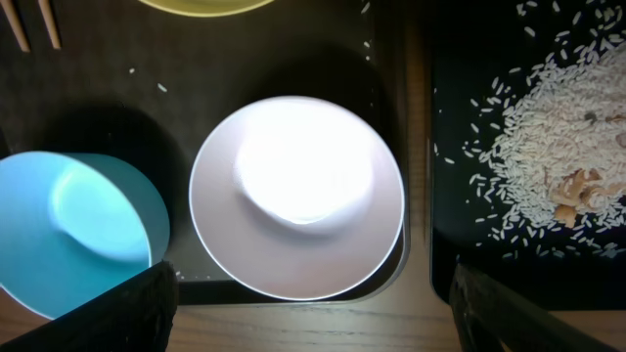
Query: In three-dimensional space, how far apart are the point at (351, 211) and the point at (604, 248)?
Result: 172 mm
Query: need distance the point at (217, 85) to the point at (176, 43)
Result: 36 mm
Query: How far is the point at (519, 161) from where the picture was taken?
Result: 201 mm
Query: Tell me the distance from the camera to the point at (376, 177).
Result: 202 mm
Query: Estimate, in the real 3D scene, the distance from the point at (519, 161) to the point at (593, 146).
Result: 39 mm
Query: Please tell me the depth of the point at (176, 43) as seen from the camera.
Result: 203 mm
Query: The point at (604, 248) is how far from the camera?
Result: 212 mm
